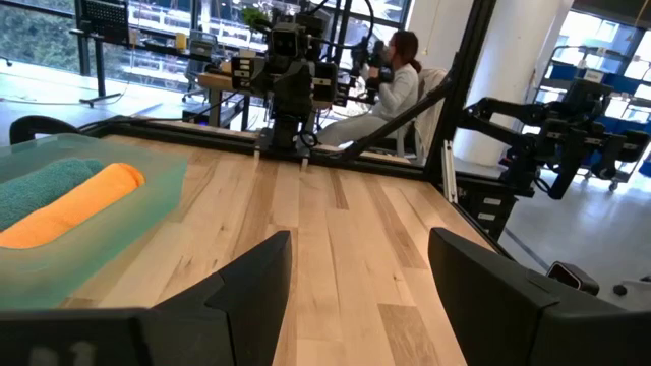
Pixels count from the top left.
> Which way should the end effector shift to line up with the blue towel at (27, 192), left or right?
Left
> From the tips of the fingers, how far is it to the orange towel at (46, 224) (centimeters)?
33.4 cm
> What is the remaining forward travel for the fingers to reach the blue towel at (27, 192) (centimeters)?
24.8 cm
